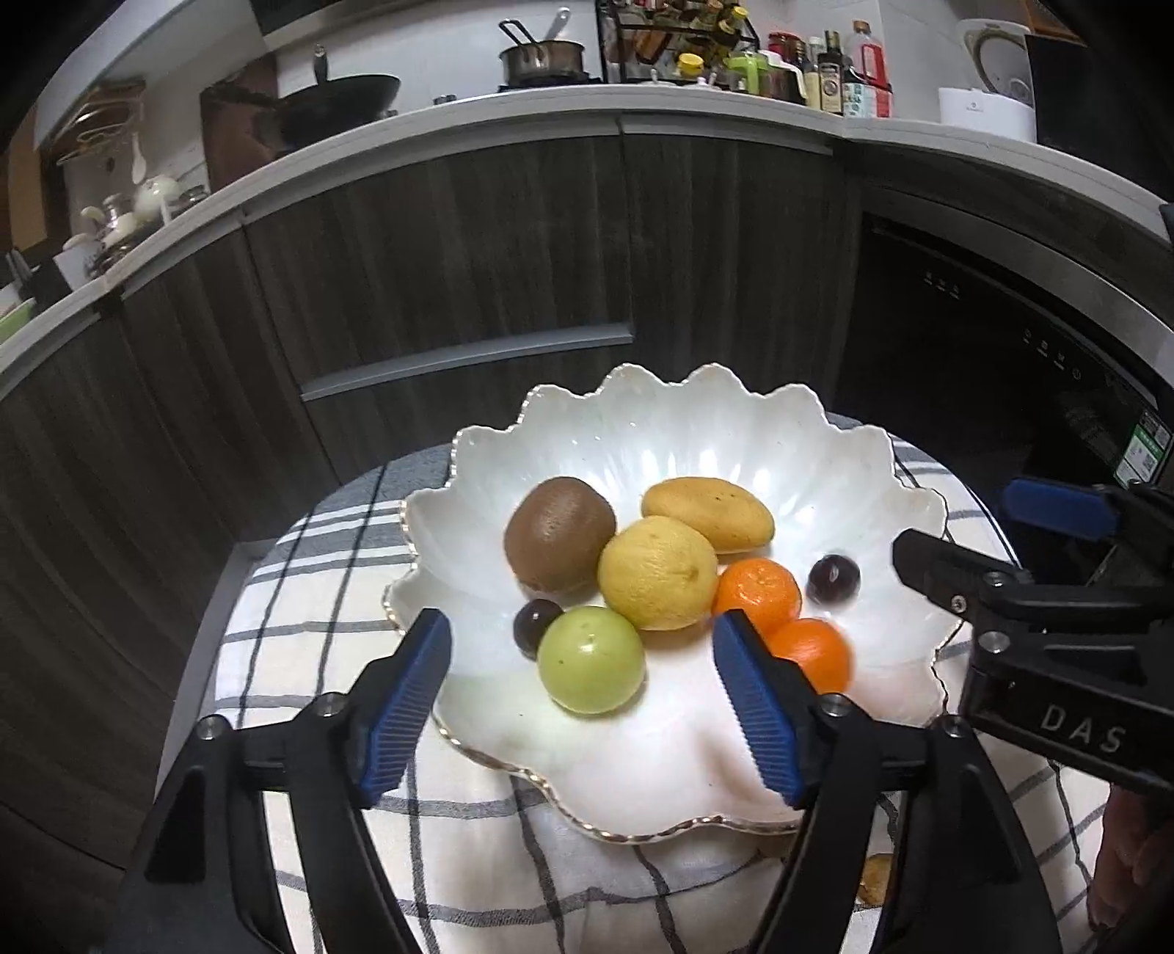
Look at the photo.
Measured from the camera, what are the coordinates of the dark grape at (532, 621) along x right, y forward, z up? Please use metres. (-0.023, 0.211, -0.059)
